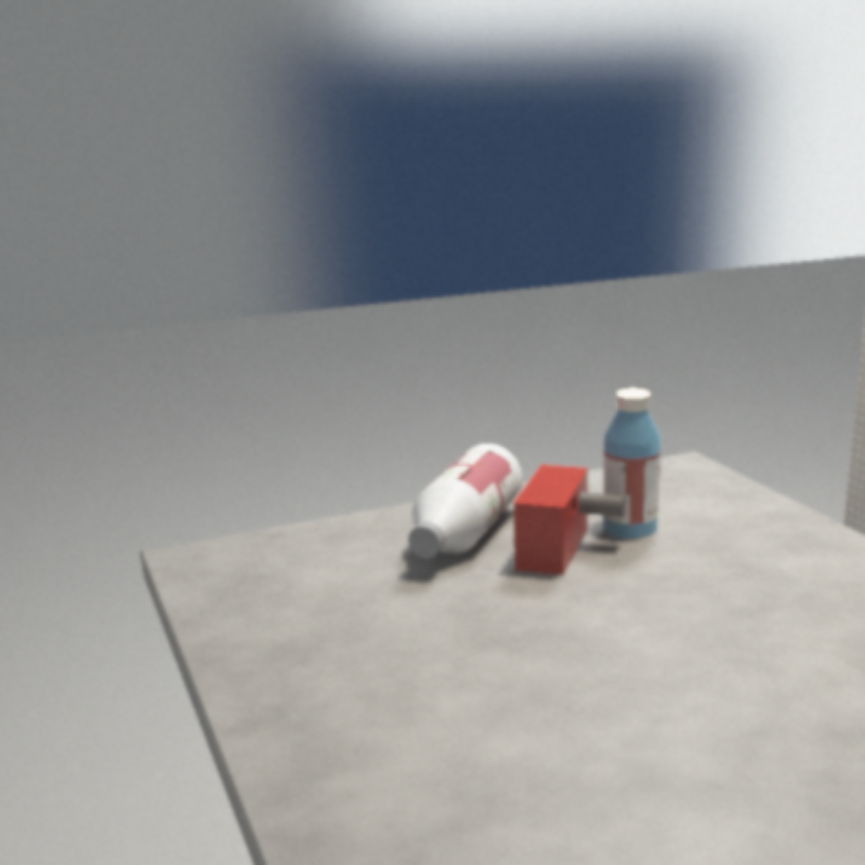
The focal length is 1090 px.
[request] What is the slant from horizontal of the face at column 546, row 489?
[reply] 0 deg
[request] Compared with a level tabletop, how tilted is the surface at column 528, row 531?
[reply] 90 deg
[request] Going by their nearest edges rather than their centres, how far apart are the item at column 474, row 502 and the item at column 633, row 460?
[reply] 8.7 cm
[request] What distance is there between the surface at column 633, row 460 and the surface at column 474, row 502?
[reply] 15.3 cm
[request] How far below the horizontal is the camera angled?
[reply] 17 deg
